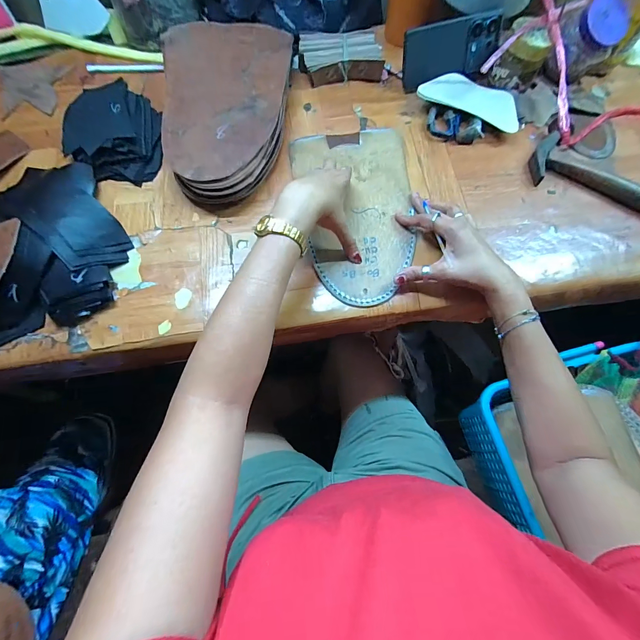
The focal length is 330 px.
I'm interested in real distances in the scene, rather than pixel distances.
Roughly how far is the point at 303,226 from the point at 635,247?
45.4 cm

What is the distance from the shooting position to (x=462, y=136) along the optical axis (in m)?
0.509

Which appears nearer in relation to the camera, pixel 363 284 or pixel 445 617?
pixel 445 617

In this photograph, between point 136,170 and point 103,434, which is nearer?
point 136,170

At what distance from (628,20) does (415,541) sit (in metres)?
0.765

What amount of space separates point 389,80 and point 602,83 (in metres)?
0.369

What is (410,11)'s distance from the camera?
1.880ft

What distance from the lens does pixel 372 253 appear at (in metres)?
0.446

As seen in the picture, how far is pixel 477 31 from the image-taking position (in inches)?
20.57

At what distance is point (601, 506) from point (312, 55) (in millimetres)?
708

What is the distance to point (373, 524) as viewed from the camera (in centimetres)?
26.3

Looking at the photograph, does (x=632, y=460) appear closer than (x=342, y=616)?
No

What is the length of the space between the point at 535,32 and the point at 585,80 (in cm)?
17.4

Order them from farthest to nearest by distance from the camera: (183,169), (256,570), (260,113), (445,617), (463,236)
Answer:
(260,113) → (183,169) → (463,236) → (256,570) → (445,617)

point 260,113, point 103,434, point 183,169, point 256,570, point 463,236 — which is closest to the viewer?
point 256,570

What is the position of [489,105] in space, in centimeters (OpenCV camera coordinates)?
(26.8, -33.9, 51.7)

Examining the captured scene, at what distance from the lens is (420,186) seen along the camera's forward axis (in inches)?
19.18

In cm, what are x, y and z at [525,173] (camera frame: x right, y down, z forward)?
(30.8, -22.0, 49.0)

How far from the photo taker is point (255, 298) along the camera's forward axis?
1.050 ft

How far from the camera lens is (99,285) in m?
0.420

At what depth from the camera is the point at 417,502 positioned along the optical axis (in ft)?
0.937

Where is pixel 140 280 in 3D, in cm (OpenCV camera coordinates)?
(-24.1, -5.3, 43.7)
